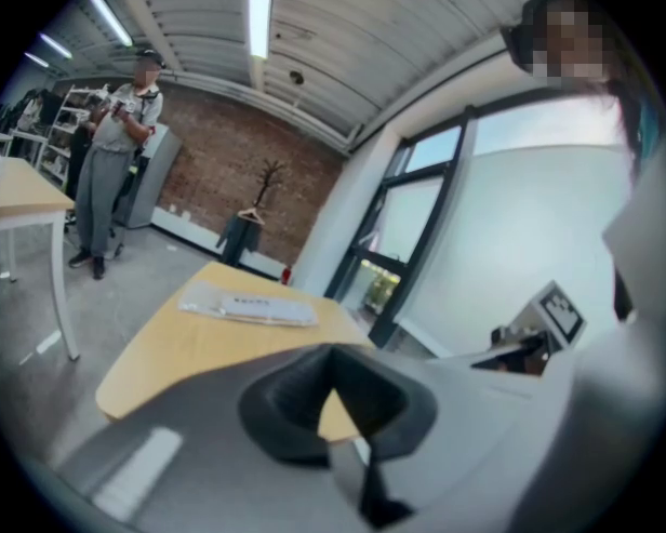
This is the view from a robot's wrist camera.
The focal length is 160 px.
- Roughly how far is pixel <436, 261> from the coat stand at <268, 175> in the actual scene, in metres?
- Roughly 2.351 metres in a straight line.
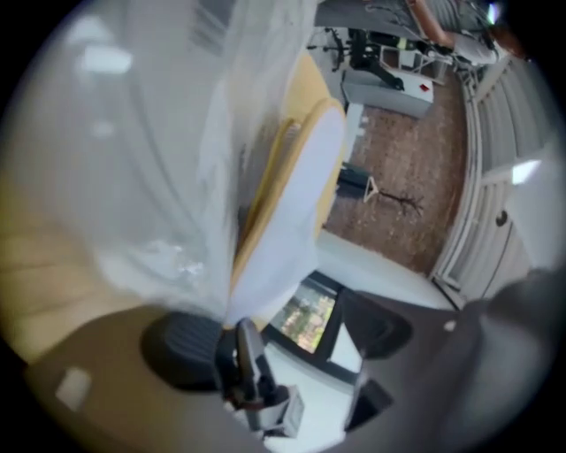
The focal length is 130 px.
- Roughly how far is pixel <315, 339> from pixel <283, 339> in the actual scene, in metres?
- Roughly 0.384 metres in a straight line.
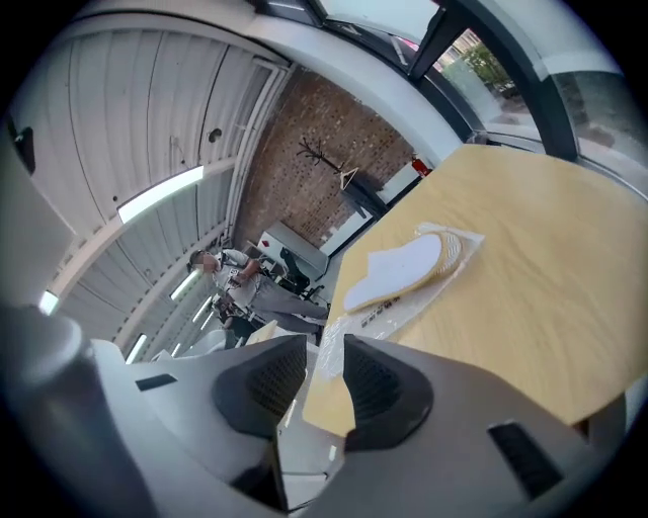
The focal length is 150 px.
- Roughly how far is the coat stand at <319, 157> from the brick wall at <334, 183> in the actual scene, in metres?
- Roughly 0.566 metres in a straight line.
